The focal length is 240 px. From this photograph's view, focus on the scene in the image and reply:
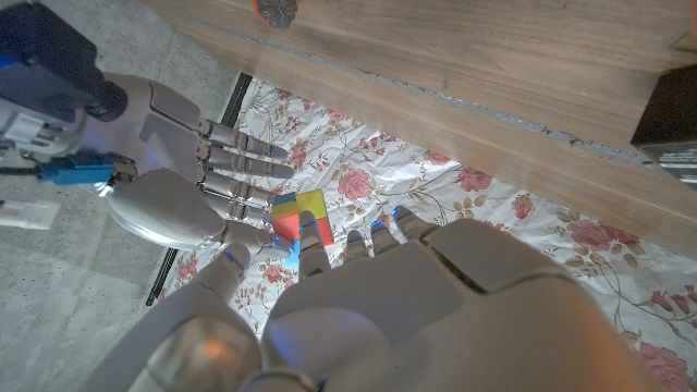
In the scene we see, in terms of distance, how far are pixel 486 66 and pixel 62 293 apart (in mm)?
1147

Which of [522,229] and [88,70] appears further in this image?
[522,229]

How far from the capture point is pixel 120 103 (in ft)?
0.38

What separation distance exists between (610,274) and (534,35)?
1.485 ft

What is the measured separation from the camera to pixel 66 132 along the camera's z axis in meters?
0.12

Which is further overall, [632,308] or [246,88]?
[246,88]

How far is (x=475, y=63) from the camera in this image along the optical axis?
0.704 feet

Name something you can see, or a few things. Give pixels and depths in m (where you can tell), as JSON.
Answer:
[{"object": "black box", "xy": [665, 108]}, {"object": "orange", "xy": [276, 9]}, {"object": "wooden table", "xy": [456, 65], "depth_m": 0.230}]

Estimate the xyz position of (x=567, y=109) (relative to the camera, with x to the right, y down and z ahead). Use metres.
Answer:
(0.194, -0.073, 0.211)

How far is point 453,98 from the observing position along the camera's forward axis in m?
0.29

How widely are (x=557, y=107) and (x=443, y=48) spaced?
11.0 centimetres

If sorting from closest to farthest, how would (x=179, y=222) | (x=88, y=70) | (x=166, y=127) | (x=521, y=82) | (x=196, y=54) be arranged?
1. (x=88, y=70)
2. (x=179, y=222)
3. (x=166, y=127)
4. (x=521, y=82)
5. (x=196, y=54)

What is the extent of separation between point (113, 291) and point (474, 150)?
116.6cm

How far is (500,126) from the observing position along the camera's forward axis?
29.4 centimetres

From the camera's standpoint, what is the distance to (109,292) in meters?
0.83

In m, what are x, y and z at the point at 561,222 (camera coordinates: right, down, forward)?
(0.397, 0.035, 0.443)

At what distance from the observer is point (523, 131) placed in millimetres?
278

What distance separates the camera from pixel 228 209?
0.24m
